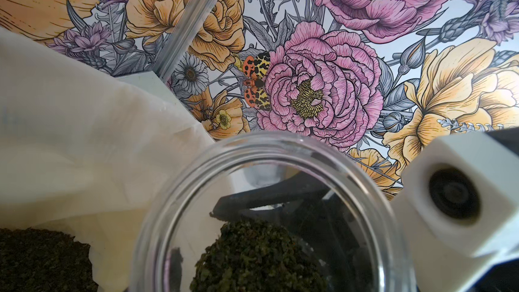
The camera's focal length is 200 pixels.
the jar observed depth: 74 millimetres
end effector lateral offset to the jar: right by 36 millimetres
